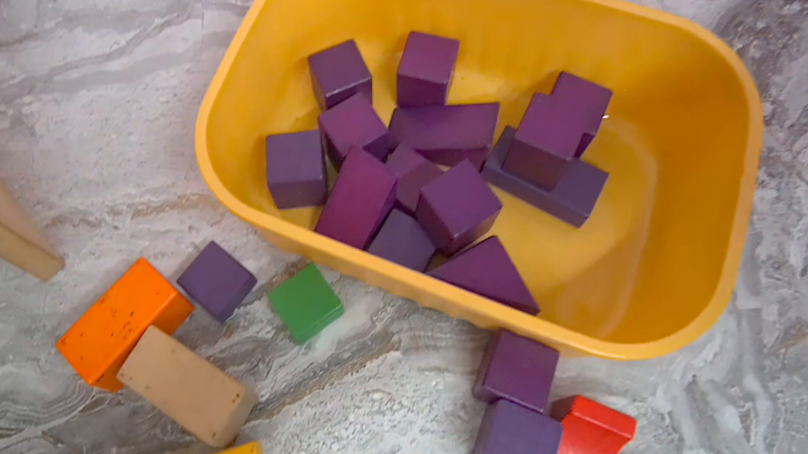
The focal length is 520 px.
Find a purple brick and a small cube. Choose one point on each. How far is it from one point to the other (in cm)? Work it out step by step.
Purple brick: pixel (457, 201), depth: about 24.5 cm
Small cube: pixel (340, 71), depth: about 28.8 cm
Difference across the image: about 9.3 cm
Depth difference = 28.8 - 24.5 = 4.3 cm
Distance = sqrt(difference across the image^2 + depth difference^2) = sqrt(9.3^2 + 4.3^2) = 10.2 cm
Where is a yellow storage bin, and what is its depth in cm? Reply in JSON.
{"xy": [630, 281], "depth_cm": 27.0}
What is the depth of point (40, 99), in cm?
33.7
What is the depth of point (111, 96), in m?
0.334
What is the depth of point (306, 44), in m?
0.306
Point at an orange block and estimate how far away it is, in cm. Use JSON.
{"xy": [141, 300], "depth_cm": 26.0}
